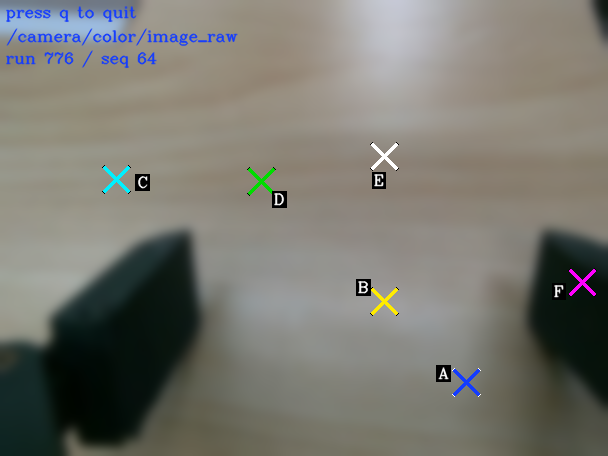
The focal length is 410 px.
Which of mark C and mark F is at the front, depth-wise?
Mark F.
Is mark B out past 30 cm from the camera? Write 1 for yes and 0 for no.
0
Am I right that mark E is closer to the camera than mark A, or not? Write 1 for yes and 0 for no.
0
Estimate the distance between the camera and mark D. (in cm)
12 cm.
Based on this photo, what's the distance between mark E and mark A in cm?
7 cm.
